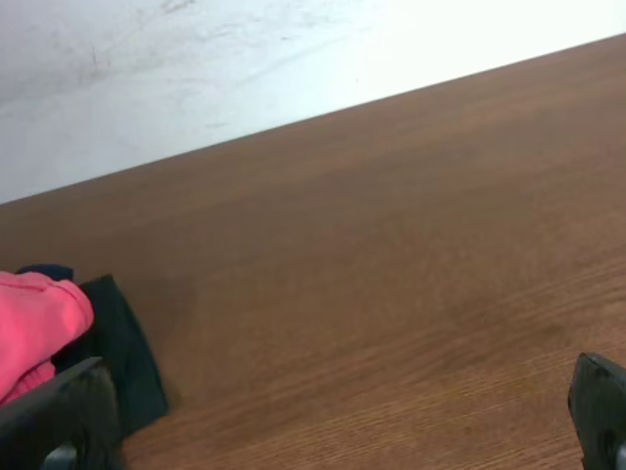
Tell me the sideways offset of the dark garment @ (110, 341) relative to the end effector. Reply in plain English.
Roughly 16.8 cm left for the dark garment @ (110, 341).
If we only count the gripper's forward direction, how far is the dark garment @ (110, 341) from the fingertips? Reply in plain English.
Roughly 18.9 cm.
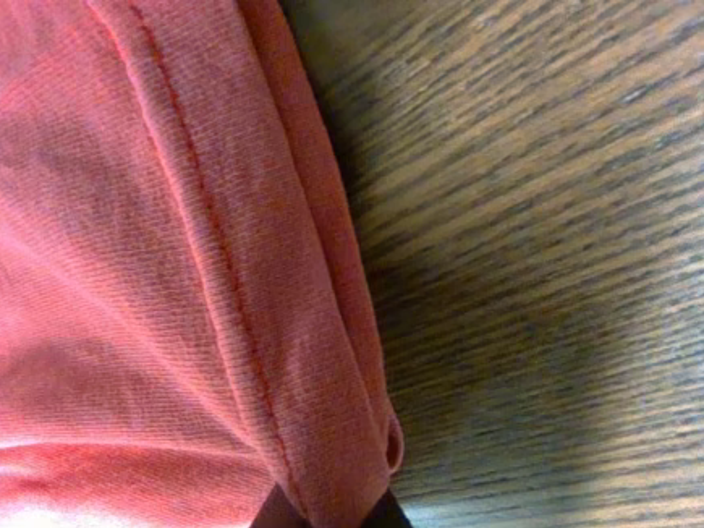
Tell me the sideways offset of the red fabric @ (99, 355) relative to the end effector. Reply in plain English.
Roughly 4.6 cm left for the red fabric @ (99, 355).
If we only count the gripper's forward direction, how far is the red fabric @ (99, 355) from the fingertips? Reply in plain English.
Roughly 1.7 cm.
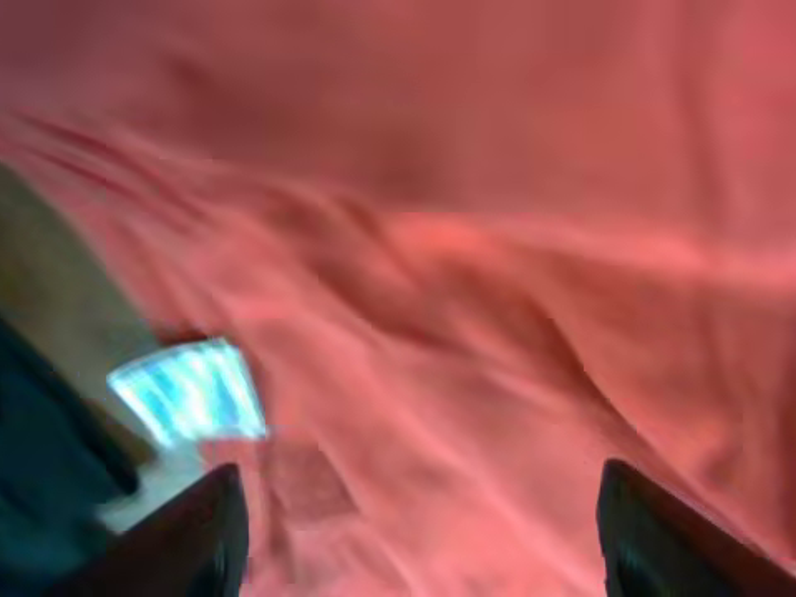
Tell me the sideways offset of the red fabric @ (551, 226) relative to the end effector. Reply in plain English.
Roughly 3.3 cm right for the red fabric @ (551, 226).
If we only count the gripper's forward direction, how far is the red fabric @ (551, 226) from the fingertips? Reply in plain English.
Roughly 6.3 cm.
